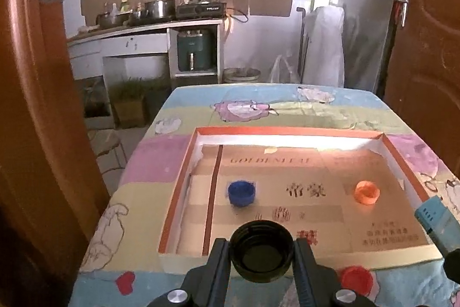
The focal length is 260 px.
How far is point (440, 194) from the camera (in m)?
0.331
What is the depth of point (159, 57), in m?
1.720
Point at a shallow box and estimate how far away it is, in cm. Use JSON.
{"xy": [390, 255], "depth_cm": 22.1}
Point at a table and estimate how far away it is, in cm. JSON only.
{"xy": [145, 290], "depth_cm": 20.7}
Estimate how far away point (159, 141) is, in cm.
40.9
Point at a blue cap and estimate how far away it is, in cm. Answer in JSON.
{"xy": [241, 192], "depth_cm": 29.1}
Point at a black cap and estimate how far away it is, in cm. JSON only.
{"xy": [262, 258], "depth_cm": 12.2}
